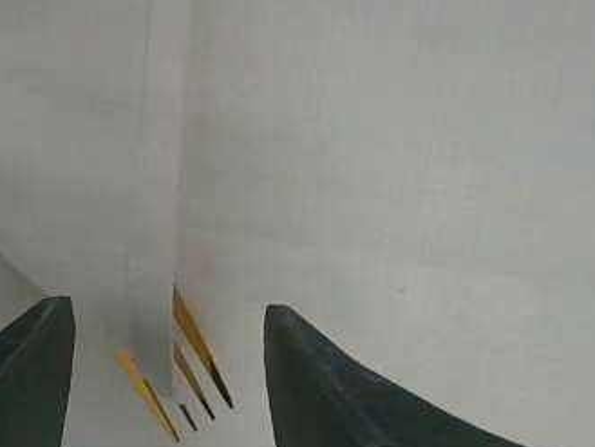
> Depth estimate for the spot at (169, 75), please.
0.160 m
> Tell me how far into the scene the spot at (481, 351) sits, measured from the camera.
0.196 m
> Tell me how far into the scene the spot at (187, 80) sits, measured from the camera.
0.161 m
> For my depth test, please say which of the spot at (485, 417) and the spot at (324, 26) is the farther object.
the spot at (485, 417)
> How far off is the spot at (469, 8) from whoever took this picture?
0.168 m
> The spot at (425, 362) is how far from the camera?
0.195 m
